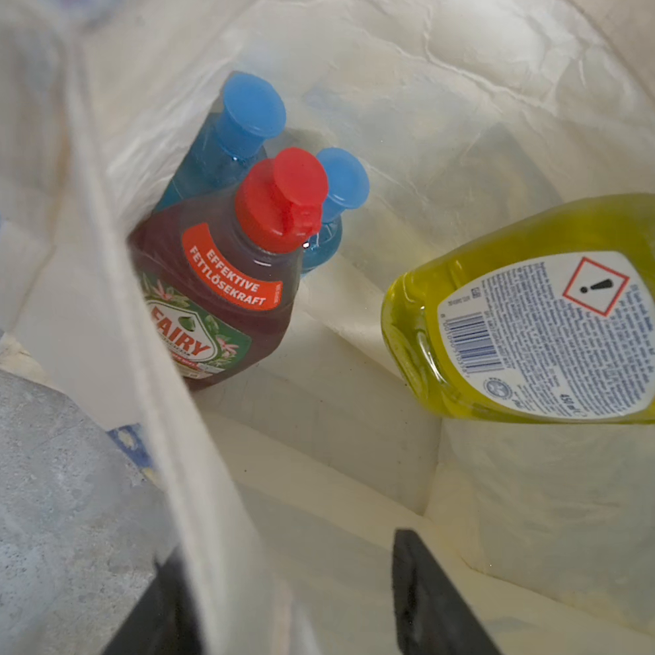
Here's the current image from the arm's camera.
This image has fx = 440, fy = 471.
**How wide do my fingers need to spread to hold the red cap @ 283,190 in cm? Format: JSON**
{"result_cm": 3.4}

**Of the red cap @ 283,190 and the yellow-green dish soap bottle @ 552,325, which sits deeper in the scene? Format: JSON**
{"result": "yellow-green dish soap bottle"}

